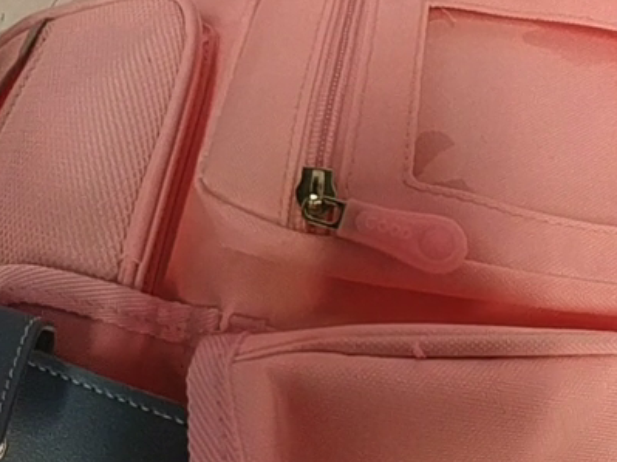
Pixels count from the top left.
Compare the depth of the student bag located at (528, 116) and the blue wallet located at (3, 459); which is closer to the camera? blue wallet
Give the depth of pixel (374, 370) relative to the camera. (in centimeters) 11.6
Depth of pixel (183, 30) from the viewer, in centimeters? 16.7
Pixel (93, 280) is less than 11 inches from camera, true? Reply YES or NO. YES
